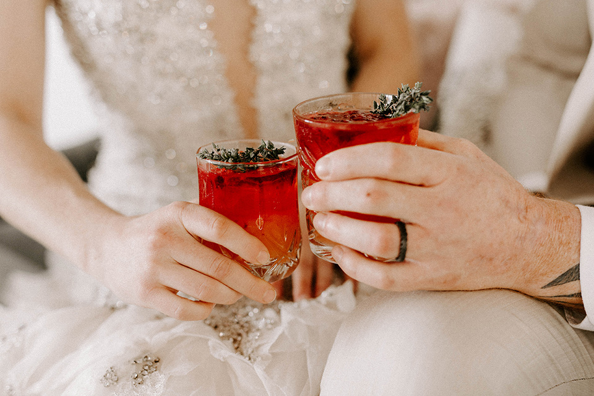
Query: How wide do my fingers need to spread to hold the glass of red drink located at (342, 133) (mm)?
Result: 73 millimeters
Query: Judging from the image, how far is the herb garnish located at (243, 155) from the glass of red drink located at (342, 133) (mm)?
Result: 64 millimeters
Query: Please estimate the real-world length of the black ring, taking its longest visible dimension. [mm]
Result: 22 millimeters
